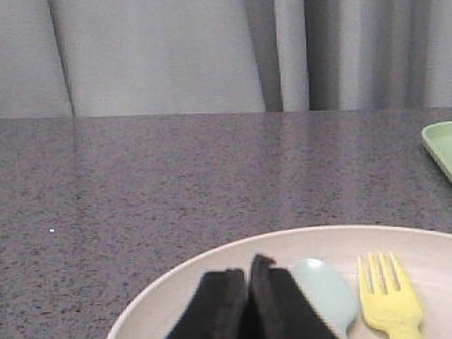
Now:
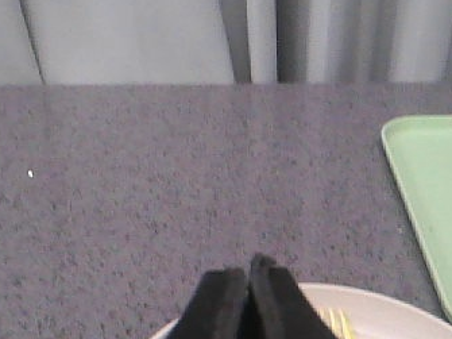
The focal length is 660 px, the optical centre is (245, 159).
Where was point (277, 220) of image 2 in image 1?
[314, 203]
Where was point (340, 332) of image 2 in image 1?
[392, 276]
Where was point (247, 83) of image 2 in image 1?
[279, 111]
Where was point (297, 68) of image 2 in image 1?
[329, 98]
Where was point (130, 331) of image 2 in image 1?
hidden
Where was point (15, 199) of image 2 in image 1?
[38, 194]
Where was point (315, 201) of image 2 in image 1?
[354, 188]
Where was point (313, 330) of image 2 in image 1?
on the gripper
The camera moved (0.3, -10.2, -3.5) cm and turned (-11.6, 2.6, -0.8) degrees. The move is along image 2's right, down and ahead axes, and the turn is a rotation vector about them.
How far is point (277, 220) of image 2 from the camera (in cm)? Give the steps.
Match in image 1: (314, 203)
Lens distortion: small
Corrected for the turn = (314, 203) rotated by (11.6, -2.6, 0.8) degrees = (284, 70)
Parallax in y = 70 − 220 = -150 px
Pixels from centre = 70 − 159 = -89 px
Depth = (focal length × move down − pixels from centre × move ahead) ÷ parallax = (660 × (-10.2) − (-89) × (-3.5)) ÷ (-150) = (-6732 − 311.5) ÷ (-150) = -7043.5 ÷ (-150) = 47.0 cm
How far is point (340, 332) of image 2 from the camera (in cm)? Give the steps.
Match in image 1: (392, 276)
Lens distortion: small
Corrected for the turn = (392, 276) rotated by (11.6, -2.6, 0.8) degrees = (358, 142)
Parallax in y = 142 − 332 = -190 px
Pixels from centre = 142 − 159 = -17 px
Depth = (focal length × move down − pixels from centre × move ahead) ÷ parallax = (660 × (-10.2) − (-17) × (-3.5)) ÷ (-190) = (-6732 − 59.5) ÷ (-190) = -6791.5 ÷ (-190) = 35.7 cm
